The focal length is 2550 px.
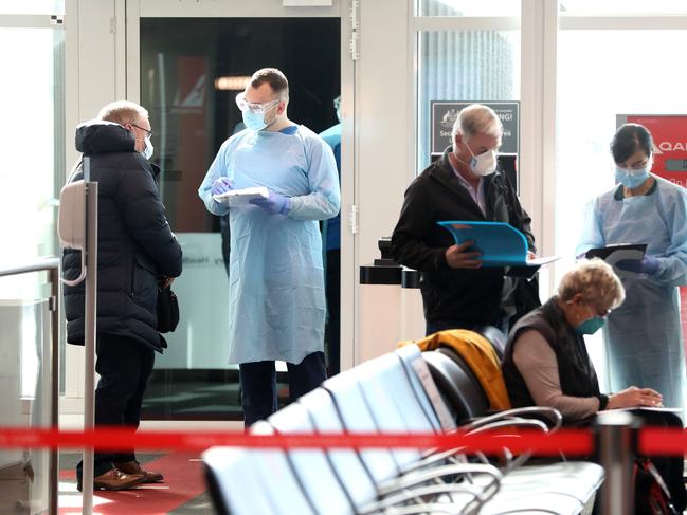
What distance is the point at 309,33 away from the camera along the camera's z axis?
15.1 metres

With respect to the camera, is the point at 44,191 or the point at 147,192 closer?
the point at 147,192

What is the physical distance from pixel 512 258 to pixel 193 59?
6.38m

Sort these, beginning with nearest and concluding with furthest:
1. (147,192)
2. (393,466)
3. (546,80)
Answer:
(393,466), (147,192), (546,80)

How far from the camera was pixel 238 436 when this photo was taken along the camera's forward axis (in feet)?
16.4

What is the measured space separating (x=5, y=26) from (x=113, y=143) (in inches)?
164

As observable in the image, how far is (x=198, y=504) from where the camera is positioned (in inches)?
447

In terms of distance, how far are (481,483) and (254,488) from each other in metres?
3.24

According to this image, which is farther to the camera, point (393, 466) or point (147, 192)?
point (147, 192)

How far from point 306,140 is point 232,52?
2.77m

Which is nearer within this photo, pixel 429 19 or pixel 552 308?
pixel 552 308

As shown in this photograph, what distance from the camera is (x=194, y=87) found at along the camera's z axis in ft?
50.2

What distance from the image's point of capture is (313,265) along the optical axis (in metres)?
12.6

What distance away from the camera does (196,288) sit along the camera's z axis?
50.4 feet

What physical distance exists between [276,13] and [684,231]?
12.8 ft

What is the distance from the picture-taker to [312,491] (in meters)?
5.77

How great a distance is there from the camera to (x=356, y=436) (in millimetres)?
4932

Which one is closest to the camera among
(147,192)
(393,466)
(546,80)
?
(393,466)

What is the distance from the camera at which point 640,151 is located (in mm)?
11833

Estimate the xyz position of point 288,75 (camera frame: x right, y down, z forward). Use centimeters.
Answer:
(-33, -109, 1521)

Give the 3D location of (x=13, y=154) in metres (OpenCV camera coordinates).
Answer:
(-2.00, -0.62, 15.45)

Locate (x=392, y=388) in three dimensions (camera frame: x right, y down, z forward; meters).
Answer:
(0.15, 0.40, 7.78)

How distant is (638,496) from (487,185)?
1.73m
